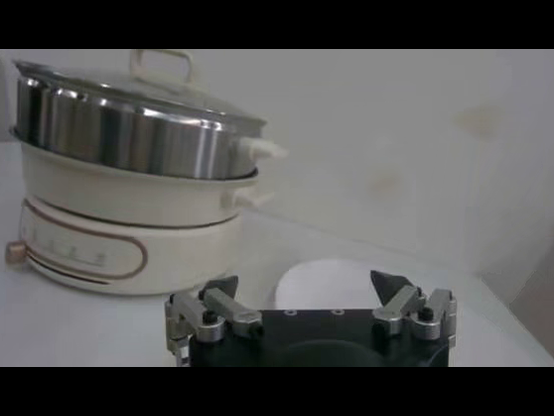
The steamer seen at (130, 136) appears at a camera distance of 31.2 centimetres.
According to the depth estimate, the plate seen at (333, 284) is 49.3 centimetres from the camera.
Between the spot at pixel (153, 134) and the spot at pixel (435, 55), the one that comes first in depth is the spot at pixel (153, 134).
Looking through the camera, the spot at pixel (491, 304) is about 57.6 centimetres away.
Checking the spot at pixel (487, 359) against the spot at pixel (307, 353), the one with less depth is the spot at pixel (307, 353).
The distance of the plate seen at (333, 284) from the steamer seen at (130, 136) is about 34.1 centimetres.
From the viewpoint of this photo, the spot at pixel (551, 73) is 60.6 centimetres away.
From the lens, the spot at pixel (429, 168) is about 68.7 centimetres away.
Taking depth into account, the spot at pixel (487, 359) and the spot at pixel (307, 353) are 39.5 centimetres apart.
